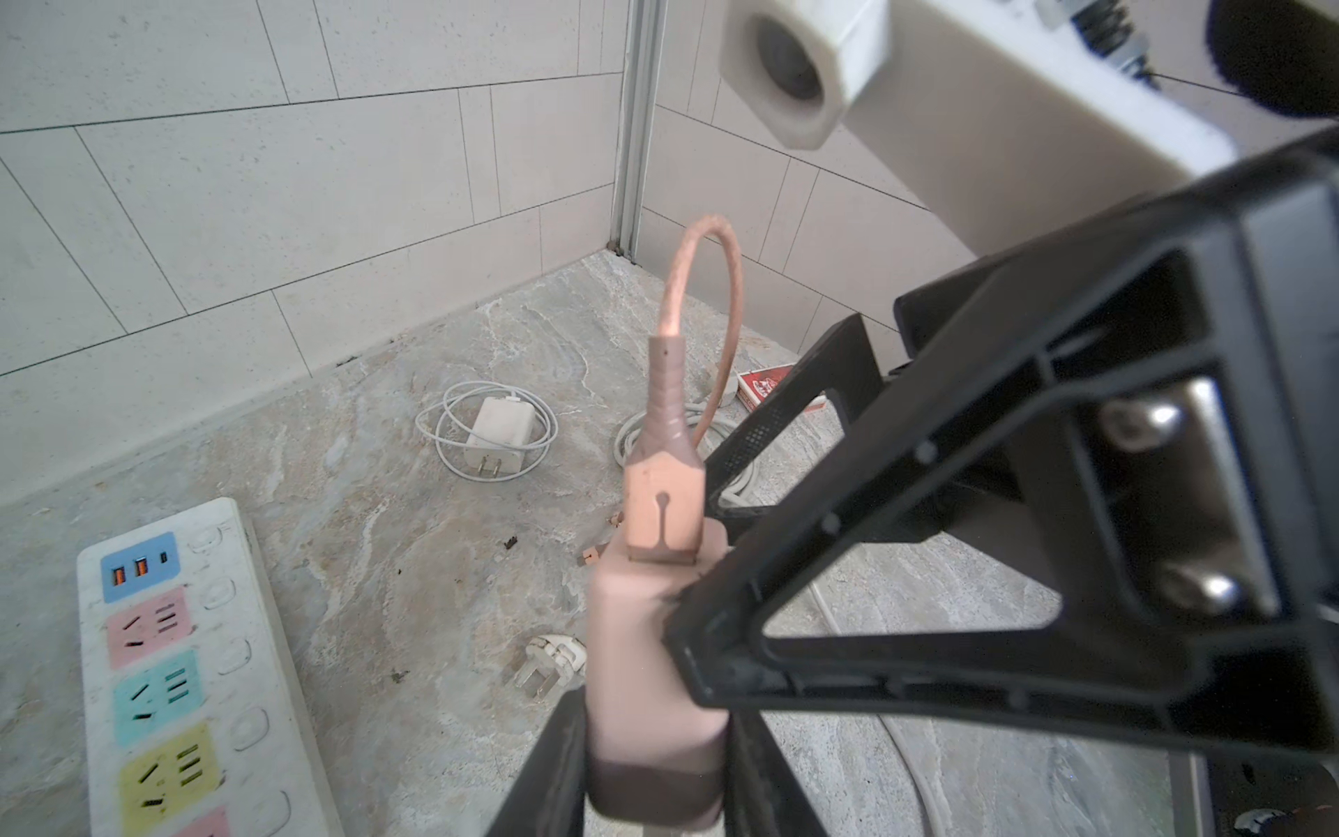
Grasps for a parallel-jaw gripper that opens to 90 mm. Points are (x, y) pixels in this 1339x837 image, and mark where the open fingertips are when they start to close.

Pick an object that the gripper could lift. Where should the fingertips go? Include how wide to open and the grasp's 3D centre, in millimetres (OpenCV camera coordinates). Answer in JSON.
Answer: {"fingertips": [[467, 430], [543, 446]], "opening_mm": 68, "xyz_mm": [-128, -6, 420]}

